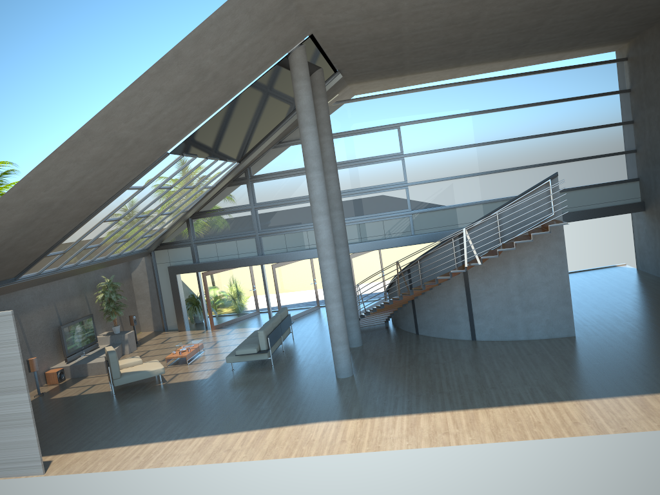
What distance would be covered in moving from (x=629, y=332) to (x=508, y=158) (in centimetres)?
717

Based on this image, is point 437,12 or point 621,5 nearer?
point 437,12

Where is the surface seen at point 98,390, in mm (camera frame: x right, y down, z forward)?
(-5604, 3478, 13863)

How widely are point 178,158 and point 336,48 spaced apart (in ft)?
14.3

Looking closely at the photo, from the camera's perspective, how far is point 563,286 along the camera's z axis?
1254 centimetres

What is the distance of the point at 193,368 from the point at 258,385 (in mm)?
2882

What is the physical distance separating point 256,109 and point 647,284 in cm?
1213

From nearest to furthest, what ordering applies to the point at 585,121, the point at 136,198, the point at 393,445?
the point at 393,445 < the point at 136,198 < the point at 585,121

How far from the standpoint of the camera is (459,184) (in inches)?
700

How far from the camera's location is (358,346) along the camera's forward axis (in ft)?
47.2

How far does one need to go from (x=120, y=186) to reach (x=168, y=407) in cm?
474

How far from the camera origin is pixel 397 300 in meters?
13.2

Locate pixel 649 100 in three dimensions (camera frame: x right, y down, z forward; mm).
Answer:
(9138, -4214, 16355)

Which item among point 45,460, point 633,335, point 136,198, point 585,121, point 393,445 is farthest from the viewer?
point 585,121

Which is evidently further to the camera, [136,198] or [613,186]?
[613,186]

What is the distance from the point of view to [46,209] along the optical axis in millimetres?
10587

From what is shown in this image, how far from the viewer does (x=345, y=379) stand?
12.0 m

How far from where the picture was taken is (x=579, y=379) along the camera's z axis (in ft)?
33.2

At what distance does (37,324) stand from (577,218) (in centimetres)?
1592

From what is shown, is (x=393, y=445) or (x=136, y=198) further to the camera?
(x=136, y=198)

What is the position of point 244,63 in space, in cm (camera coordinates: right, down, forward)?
(-158, -340, 1055)

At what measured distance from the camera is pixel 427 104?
17598 mm

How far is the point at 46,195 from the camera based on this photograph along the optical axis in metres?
9.99
